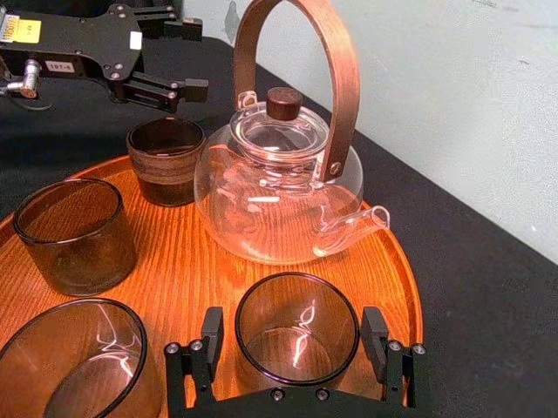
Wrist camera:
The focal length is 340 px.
camera depth of the surface at (234, 403): 12.3 cm
d(the surface at (484, 212), the surface at (349, 133)): 23.4 cm
measured depth of the surface at (349, 133): 21.2 cm
deeper of the surface at (200, 315) and the surface at (124, 125): the surface at (124, 125)
